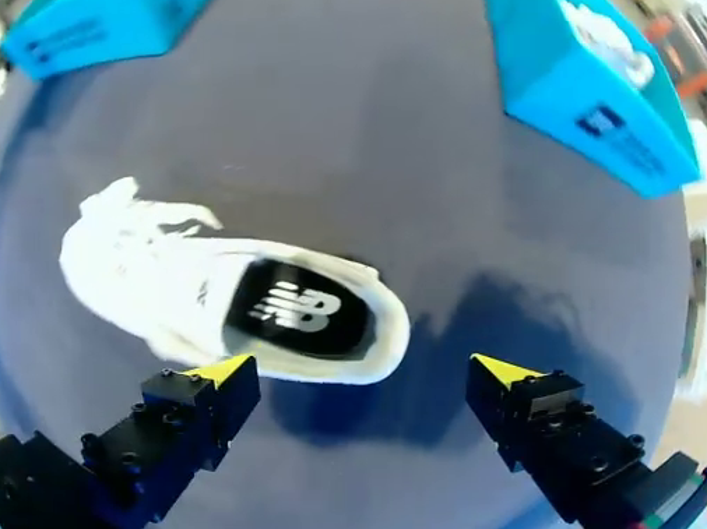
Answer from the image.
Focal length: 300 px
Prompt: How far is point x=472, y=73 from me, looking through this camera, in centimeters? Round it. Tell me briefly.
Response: Approximately 28 centimetres.

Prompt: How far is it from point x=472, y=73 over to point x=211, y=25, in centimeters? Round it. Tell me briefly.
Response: Approximately 33 centimetres.

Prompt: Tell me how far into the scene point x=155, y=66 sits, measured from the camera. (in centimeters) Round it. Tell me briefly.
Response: 23 centimetres from the camera.

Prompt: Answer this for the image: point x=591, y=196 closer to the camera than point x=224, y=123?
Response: No.

